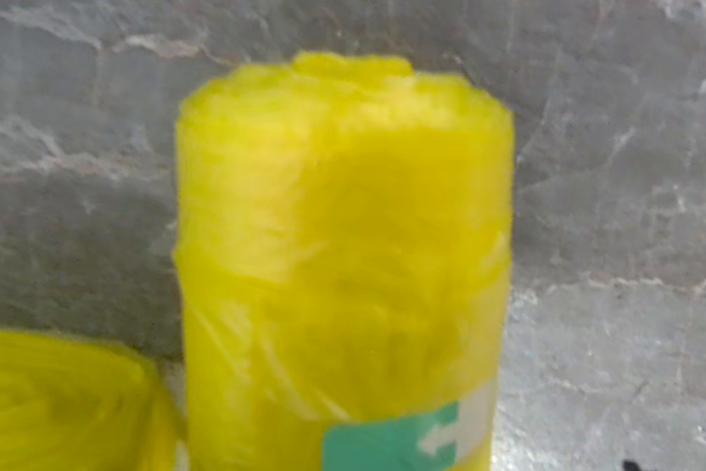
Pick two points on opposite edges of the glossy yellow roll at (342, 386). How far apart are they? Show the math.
True span ≈ 4.6 cm
Edge pixels: (186, 384), (493, 389)
Span in pixels = √((493 − 186)² + (389 − 384)²) = 307 px
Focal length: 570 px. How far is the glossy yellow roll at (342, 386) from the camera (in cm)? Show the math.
Distance from the camera = focal length × true span ÷ span in pixels = 570 × 4.6 ÷ 307 = 8.5 cm
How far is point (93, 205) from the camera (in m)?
0.11
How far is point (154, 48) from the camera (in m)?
0.10
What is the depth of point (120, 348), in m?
0.11
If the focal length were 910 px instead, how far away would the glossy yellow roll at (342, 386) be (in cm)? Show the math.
Distance from the camera = focal length × true span ÷ span in pixels = 910 × 4.6 ÷ 307 = 13.6 cm
